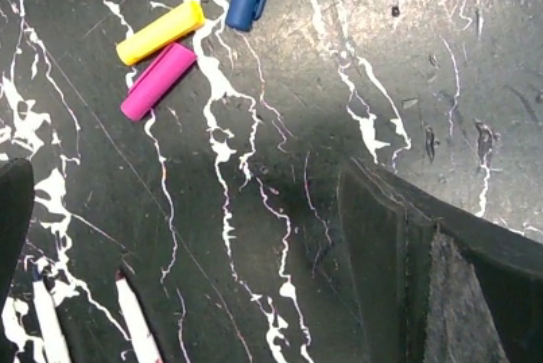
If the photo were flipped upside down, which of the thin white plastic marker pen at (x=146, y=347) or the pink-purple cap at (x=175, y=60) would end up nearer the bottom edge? the pink-purple cap
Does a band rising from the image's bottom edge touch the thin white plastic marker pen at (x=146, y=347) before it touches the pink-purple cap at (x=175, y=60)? yes
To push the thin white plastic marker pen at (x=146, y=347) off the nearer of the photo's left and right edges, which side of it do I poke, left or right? right
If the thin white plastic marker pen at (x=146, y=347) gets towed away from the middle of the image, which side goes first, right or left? left
